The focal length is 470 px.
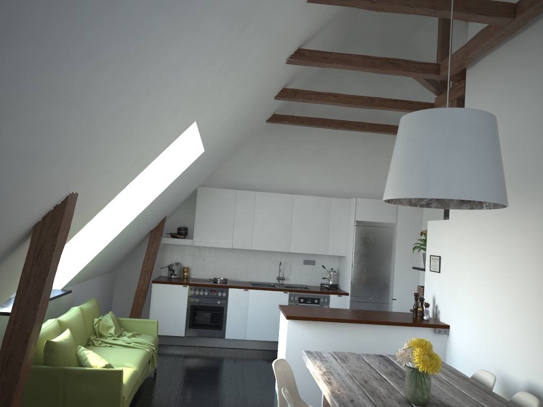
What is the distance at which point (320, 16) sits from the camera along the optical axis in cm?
448

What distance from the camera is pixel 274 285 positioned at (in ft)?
24.6

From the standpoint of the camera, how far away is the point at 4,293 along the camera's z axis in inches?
135

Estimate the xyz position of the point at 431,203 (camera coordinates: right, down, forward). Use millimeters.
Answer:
(1062, 2, 3115)

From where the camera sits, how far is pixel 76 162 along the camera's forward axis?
2.51 metres

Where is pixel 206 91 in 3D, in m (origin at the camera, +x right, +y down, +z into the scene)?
(-0.47, -0.81, 3.43)

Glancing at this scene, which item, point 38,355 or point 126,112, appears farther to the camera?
point 38,355

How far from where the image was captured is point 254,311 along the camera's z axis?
6.93m

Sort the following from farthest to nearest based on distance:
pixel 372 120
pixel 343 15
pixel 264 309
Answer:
pixel 372 120, pixel 264 309, pixel 343 15

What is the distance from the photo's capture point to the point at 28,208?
249 centimetres

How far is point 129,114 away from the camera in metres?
2.57

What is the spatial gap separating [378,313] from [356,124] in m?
3.40

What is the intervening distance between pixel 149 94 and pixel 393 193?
1468 millimetres

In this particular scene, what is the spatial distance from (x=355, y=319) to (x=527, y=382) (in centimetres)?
161

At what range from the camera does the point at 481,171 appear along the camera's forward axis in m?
2.48

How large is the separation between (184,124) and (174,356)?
12.3 ft

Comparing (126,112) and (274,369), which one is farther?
(274,369)

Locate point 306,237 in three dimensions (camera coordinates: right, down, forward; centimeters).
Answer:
(55, 53, 735)

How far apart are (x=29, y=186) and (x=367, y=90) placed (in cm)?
670

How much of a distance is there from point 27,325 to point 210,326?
4300 millimetres

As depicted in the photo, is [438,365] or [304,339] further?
[304,339]

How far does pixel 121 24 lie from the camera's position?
1.77 metres

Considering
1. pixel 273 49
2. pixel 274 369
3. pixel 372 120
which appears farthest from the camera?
pixel 372 120
